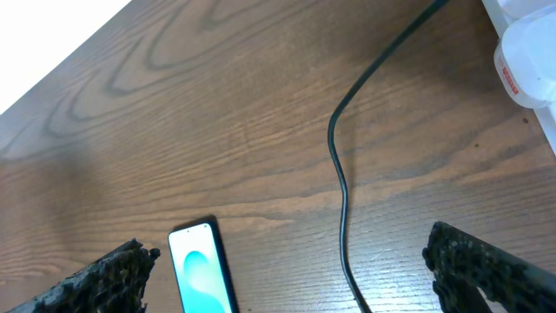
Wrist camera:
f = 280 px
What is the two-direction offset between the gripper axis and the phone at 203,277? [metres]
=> Left: 0.082 m, down: 0.185 m.
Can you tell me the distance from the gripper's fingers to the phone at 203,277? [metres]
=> 0.256 m.
